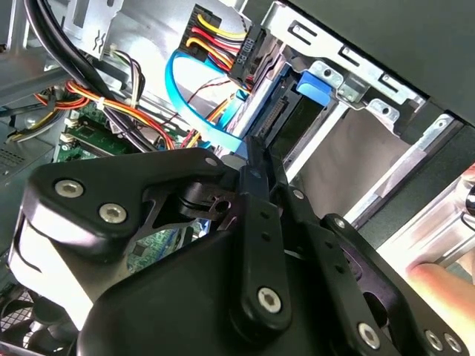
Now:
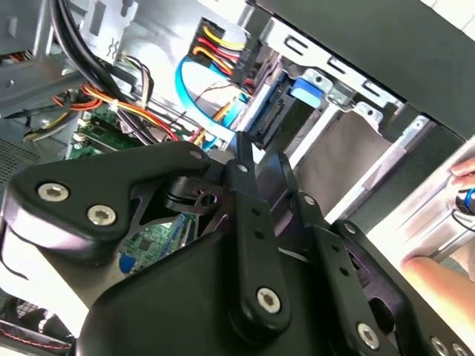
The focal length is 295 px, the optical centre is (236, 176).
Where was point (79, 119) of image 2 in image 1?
[66, 118]
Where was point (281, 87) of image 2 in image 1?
[284, 83]
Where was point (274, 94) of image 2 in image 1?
[277, 91]
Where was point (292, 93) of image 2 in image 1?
[298, 89]
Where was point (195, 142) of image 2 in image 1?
[191, 143]
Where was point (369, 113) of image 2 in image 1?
[385, 111]
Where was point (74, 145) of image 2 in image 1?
[62, 146]
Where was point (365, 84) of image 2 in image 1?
[382, 77]
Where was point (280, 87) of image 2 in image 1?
[283, 82]
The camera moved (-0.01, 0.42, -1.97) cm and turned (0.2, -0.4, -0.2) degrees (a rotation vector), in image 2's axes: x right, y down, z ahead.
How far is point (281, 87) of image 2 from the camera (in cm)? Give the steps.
Match in image 1: (284, 83)
Lens distortion: small
Corrected for the turn = (284, 83) rotated by (-0.2, 0.4, 0.2) degrees = (286, 84)
Disparity in x = 286 − 281 = 5 px, too small to triangulate
Depth by eye ≈ 17.2 cm
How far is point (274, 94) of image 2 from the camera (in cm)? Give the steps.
Match in image 1: (277, 91)
Lens distortion: small
Corrected for the turn = (277, 91) rotated by (-0.2, 0.4, 0.2) degrees = (279, 92)
Disparity in x = 279 − 274 = 5 px, too small to triangulate
Depth by eye ≈ 17.6 cm
